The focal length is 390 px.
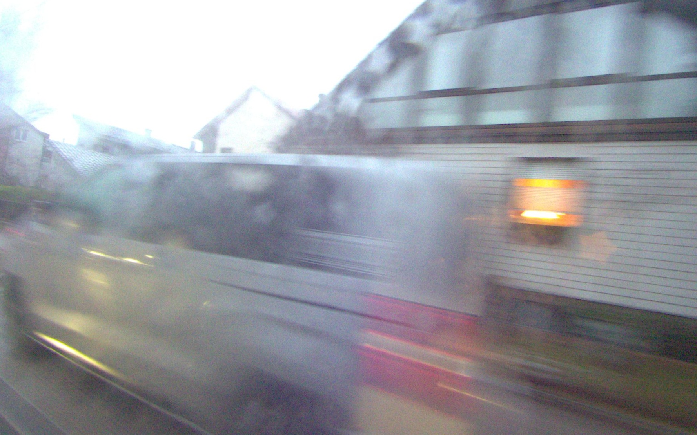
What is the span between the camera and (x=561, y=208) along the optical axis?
7.12 meters

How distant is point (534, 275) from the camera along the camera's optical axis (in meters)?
7.00

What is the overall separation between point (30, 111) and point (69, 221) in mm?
5273

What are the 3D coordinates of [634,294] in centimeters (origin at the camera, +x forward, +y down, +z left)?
(620, 121, -463)

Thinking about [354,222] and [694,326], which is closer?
[354,222]

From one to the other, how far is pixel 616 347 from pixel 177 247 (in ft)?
17.4

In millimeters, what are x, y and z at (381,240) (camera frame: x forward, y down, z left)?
(1740, 101, -146)

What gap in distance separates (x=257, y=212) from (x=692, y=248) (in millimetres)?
6954

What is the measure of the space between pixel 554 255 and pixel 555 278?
0.39 meters

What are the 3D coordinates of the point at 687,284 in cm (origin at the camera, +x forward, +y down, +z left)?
(589, 100, -520)

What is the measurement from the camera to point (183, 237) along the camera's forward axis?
6.84ft

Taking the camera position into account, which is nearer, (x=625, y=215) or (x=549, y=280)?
(x=625, y=215)

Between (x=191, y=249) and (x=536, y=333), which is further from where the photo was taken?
(x=536, y=333)

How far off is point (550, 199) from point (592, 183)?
0.74 meters

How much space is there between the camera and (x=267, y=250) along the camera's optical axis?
194cm

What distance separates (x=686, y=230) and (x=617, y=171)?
1290 mm

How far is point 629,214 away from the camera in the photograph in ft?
17.0

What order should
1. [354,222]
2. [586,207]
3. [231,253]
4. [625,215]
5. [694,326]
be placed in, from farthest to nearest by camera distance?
[586,207] > [694,326] > [625,215] > [231,253] > [354,222]

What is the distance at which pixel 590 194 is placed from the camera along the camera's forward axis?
6700 mm

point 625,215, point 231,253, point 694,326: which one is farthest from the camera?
point 694,326

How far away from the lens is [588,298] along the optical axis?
649cm

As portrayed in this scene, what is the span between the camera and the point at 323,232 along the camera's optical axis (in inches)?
74.1

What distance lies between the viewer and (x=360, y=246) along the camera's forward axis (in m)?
1.77
